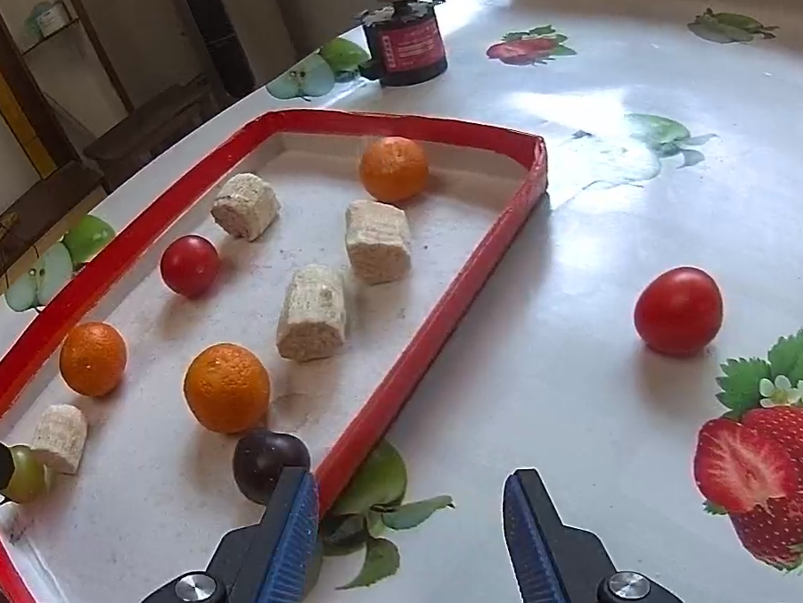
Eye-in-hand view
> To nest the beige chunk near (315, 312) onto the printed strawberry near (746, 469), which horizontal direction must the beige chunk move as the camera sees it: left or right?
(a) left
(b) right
(b) right
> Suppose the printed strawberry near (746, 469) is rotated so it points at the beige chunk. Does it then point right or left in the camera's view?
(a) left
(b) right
(a) left
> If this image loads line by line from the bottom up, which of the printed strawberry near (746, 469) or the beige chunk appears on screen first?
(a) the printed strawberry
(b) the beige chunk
(a) the printed strawberry
